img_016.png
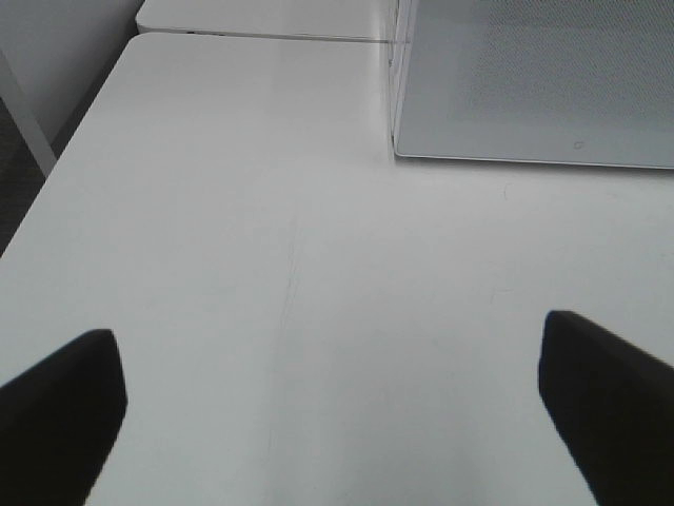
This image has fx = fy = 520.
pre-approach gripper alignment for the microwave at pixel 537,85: 0.182 m right; 0.028 m up
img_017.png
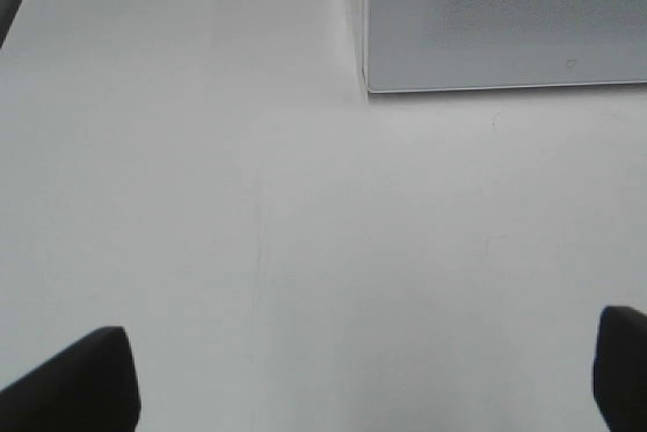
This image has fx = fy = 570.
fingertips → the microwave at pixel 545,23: 0.407 m
